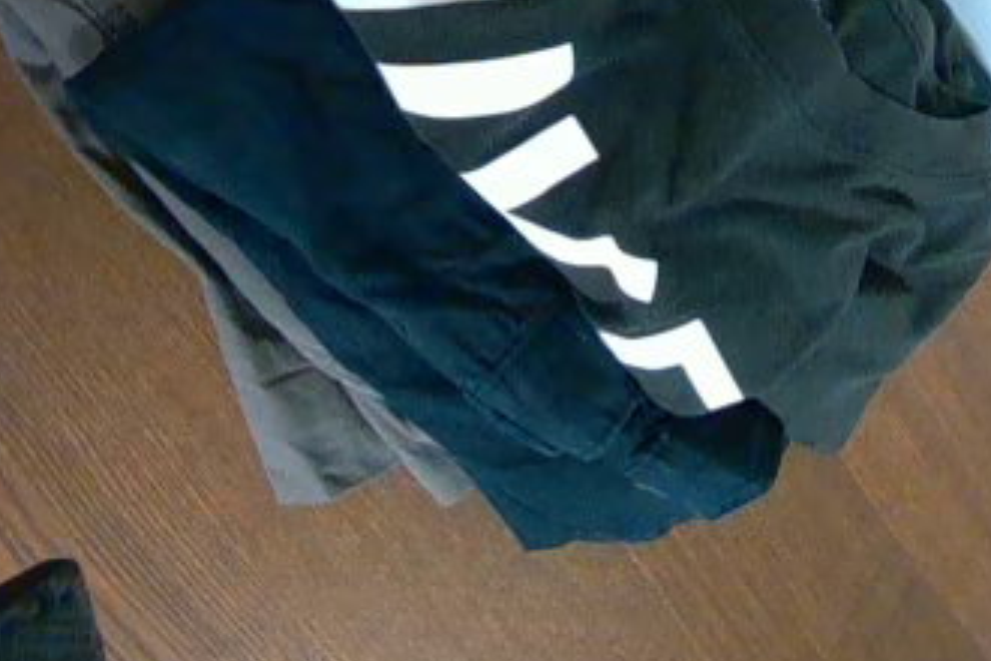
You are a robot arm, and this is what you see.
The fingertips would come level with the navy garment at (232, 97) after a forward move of 0.201 m.
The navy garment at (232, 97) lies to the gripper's left.
